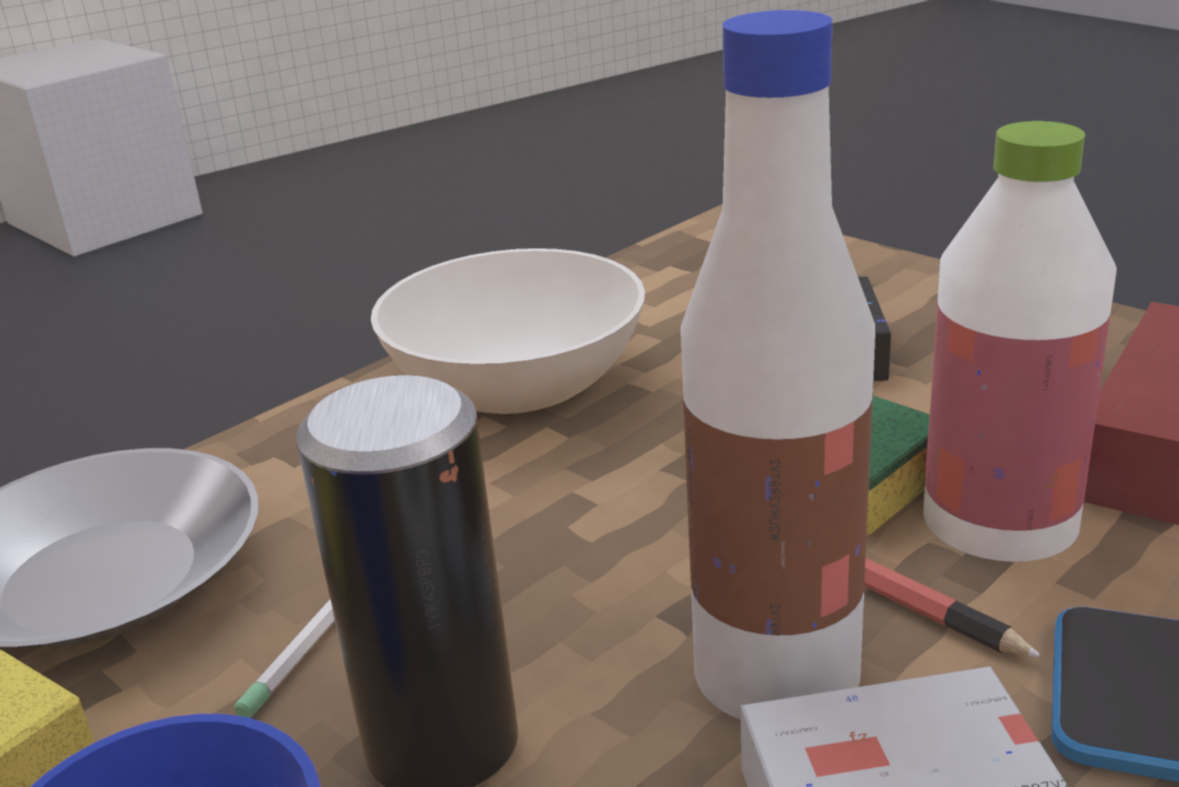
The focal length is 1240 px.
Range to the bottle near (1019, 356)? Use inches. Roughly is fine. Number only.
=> 18
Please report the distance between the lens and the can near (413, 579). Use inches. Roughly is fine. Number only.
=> 14
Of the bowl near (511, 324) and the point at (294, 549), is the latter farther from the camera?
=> no
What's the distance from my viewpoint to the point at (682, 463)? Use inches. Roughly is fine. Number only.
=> 23
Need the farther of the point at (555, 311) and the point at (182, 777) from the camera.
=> point at (555, 311)
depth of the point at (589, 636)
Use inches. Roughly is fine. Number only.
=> 19
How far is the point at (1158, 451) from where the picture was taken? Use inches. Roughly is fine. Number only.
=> 20
